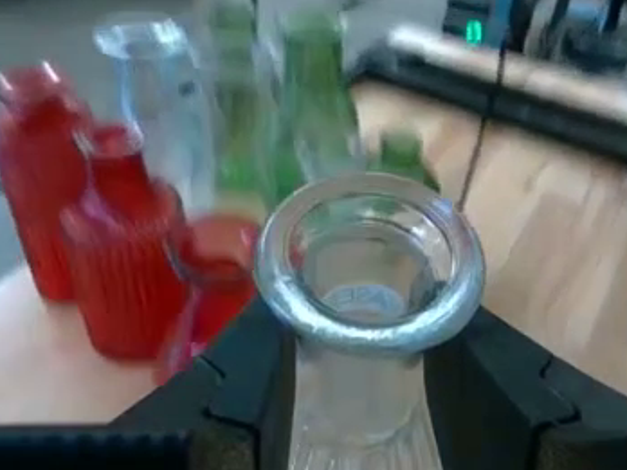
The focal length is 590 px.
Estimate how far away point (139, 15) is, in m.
3.111
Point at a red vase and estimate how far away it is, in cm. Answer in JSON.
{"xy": [42, 116], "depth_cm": 27.7}
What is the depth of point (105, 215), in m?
0.263
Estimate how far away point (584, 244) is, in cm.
48.9
